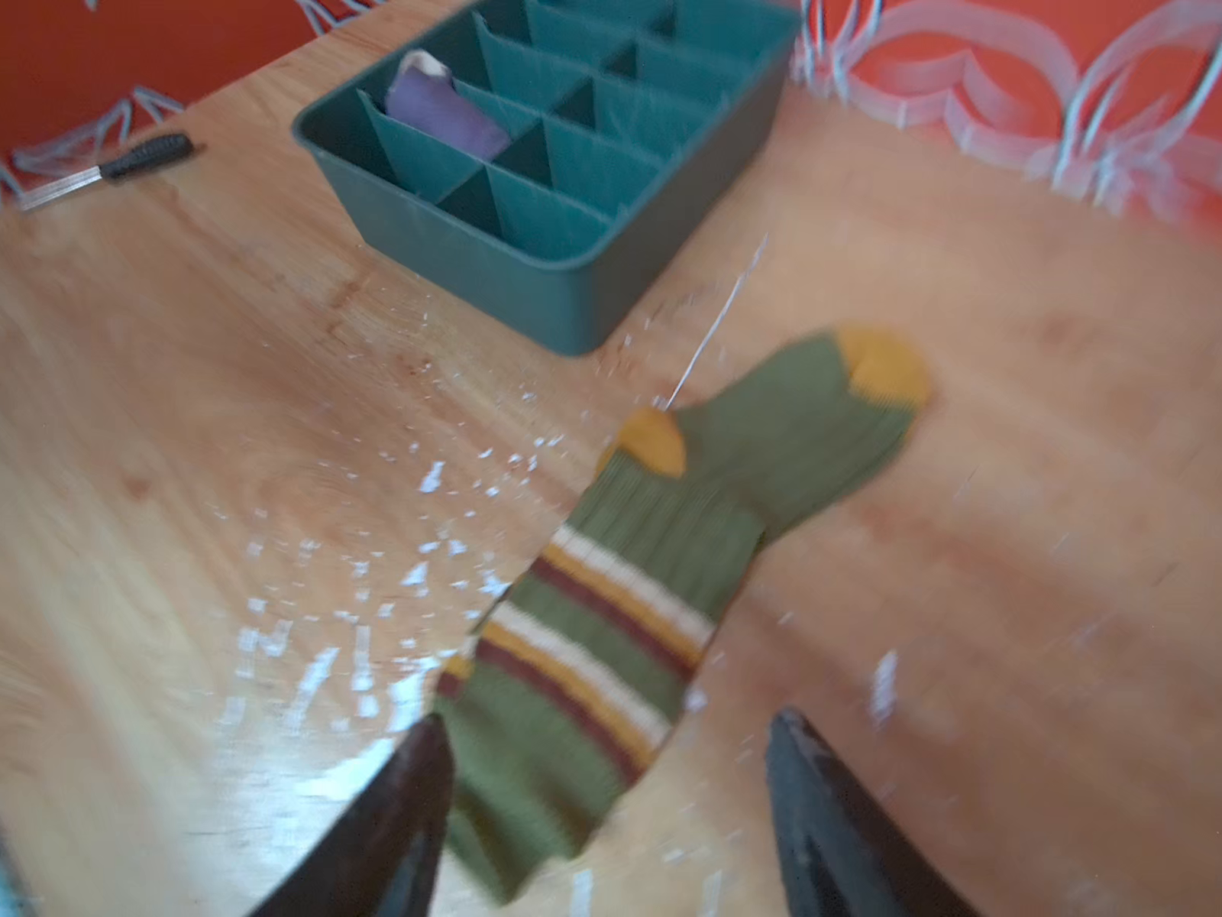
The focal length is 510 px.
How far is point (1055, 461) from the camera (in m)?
0.297
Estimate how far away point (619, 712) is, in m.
0.236
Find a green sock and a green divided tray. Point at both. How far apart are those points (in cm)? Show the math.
Green sock: pixel (560, 695), depth ~ 23.8 cm
Green divided tray: pixel (631, 93), depth ~ 36.8 cm
Offset across the image ~ 34.6 cm
Depth offset = 36.8 - 23.8 = 13.0 cm
Distance = sqrt(offset across the image**2 + depth offset**2) = sqrt(34.6**2 + 13.0**2) = 37.0 cm
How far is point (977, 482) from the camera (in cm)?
29.2
